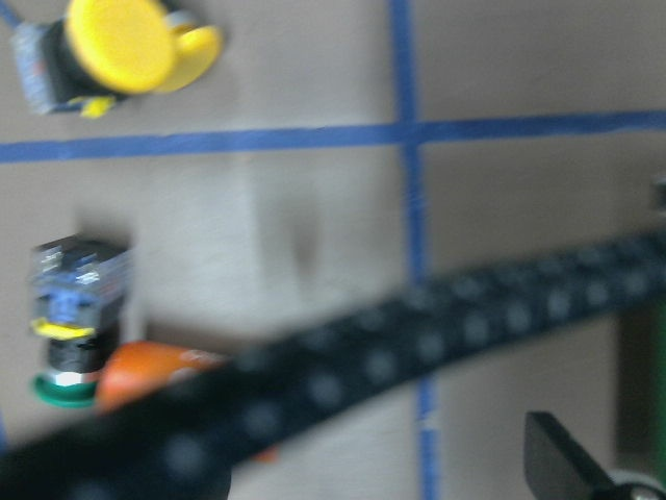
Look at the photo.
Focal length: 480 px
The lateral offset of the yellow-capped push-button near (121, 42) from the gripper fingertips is 9 cm to the left.
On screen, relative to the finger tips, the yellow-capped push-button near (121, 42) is higher.
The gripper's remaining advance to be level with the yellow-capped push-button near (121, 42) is 3 cm.
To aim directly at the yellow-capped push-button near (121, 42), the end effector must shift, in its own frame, up.
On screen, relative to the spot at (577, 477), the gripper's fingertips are higher.
